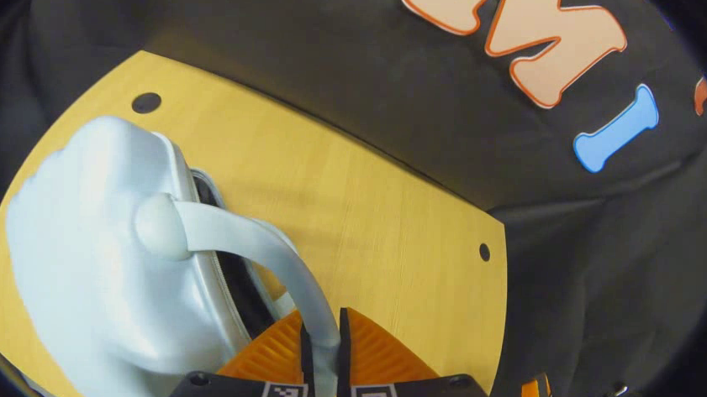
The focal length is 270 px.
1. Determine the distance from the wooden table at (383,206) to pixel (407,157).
About 13.8 centimetres
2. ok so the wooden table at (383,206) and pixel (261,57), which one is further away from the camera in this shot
The wooden table at (383,206)
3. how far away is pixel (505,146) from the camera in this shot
About 46.2 centimetres
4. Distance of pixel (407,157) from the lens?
About 56.8 centimetres
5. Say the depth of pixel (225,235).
About 10.6 centimetres
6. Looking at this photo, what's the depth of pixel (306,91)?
About 45.3 centimetres
